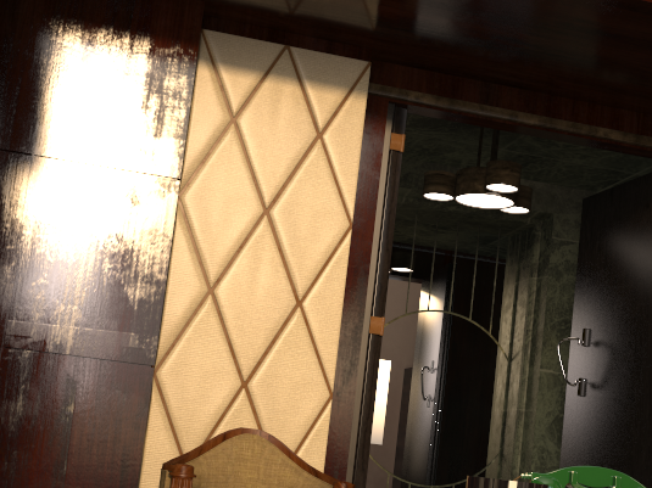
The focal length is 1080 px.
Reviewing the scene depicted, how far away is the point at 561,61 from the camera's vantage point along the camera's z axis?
376cm

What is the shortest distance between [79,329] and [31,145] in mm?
597

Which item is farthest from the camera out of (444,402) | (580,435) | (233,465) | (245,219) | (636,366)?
(444,402)

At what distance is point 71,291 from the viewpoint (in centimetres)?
339

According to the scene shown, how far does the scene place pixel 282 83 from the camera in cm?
374

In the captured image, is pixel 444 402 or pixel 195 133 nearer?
pixel 195 133

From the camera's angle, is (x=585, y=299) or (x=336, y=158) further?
(x=585, y=299)

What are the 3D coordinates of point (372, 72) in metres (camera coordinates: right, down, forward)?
(0.17, -0.62, 3.96)

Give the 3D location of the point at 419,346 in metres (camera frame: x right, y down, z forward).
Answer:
(0.50, 0.54, 5.68)

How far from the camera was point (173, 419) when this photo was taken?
348cm

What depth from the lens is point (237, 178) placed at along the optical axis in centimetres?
365

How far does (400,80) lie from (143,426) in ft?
5.13

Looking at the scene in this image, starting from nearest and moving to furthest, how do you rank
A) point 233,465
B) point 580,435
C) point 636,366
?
point 233,465 < point 636,366 < point 580,435

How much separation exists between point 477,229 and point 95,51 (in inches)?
112

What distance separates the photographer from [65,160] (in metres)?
3.46

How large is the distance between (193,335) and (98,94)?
2.72ft

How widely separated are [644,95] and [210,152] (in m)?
1.60

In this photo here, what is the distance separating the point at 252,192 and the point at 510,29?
1.00m

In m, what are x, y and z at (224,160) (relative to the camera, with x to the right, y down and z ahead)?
(-0.34, -0.28, 3.66)

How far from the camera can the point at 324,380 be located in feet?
11.8

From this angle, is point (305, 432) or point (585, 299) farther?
point (585, 299)

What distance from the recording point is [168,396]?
3.48m

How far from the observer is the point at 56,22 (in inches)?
139
